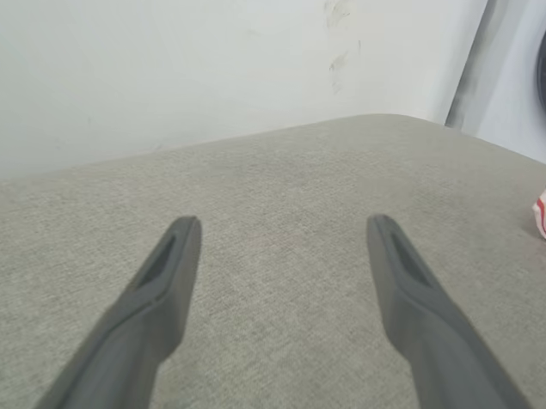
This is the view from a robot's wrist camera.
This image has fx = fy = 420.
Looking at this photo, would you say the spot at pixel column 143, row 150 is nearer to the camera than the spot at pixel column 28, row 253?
no

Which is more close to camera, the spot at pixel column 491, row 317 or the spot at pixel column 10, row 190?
spot at pixel column 491, row 317

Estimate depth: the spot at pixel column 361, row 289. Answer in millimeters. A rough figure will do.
227

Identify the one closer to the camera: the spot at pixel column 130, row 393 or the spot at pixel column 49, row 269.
spot at pixel column 130, row 393

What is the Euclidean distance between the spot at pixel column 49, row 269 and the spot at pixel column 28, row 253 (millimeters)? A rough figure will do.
20

